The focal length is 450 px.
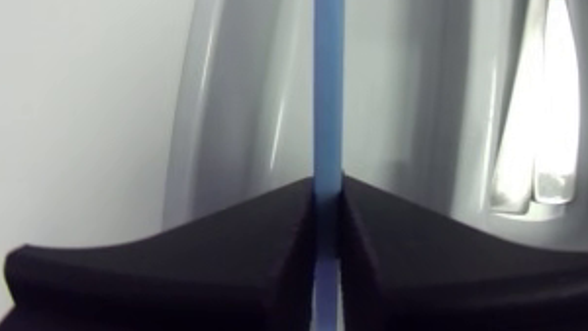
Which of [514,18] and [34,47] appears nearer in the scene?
[514,18]

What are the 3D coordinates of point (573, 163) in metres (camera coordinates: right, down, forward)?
(0.107, 0.004, 0.149)

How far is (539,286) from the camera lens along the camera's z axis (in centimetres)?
3.9

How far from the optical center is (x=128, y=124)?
19.1 cm

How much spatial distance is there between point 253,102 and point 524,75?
0.341 ft

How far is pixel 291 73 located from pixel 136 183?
8.3 cm

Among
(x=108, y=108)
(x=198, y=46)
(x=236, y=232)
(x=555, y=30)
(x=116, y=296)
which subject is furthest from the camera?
(x=108, y=108)

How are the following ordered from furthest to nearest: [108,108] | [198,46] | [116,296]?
[108,108] → [198,46] → [116,296]

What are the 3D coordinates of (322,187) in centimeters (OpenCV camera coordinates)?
(0.6, 0.5, 9.5)

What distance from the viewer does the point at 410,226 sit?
0.068 metres

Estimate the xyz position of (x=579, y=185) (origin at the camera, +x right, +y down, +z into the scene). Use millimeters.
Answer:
(109, 13, 148)

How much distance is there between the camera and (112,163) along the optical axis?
192 mm

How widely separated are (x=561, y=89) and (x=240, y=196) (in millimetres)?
130

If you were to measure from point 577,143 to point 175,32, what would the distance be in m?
0.176

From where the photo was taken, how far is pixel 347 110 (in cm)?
17.1

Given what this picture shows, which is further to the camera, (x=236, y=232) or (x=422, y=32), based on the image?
(x=422, y=32)

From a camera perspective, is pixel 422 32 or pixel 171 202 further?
pixel 422 32

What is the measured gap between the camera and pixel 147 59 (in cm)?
19.1

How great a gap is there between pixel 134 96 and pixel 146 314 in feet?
0.543

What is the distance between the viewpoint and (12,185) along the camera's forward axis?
0.206 m

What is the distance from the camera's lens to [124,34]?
7.67 inches

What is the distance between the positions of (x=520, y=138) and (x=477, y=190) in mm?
55

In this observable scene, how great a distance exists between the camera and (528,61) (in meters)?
0.153
